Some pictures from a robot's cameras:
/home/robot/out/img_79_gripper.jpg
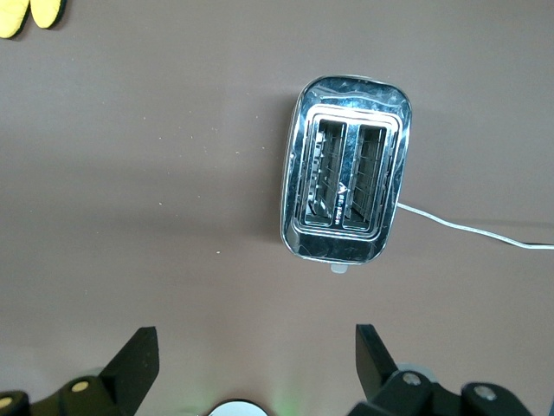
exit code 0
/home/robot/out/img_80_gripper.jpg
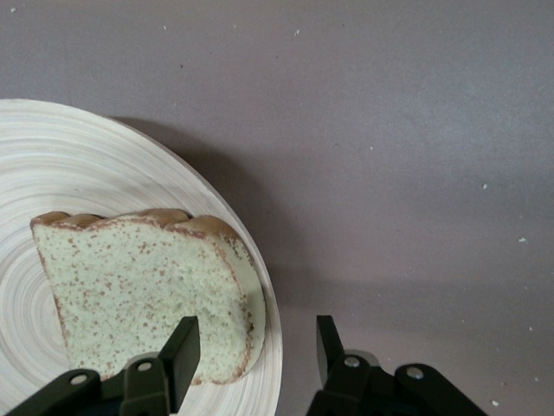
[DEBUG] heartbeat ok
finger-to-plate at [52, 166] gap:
0.16 m
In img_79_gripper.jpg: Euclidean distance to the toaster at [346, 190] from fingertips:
0.31 m
